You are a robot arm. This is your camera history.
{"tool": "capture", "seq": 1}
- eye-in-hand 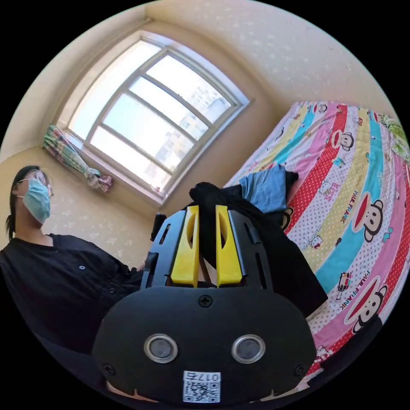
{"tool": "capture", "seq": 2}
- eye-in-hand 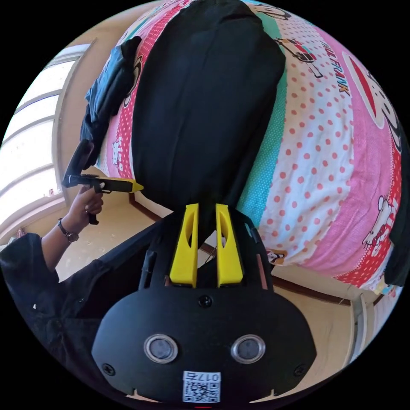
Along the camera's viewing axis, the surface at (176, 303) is 4.3 centimeters out.
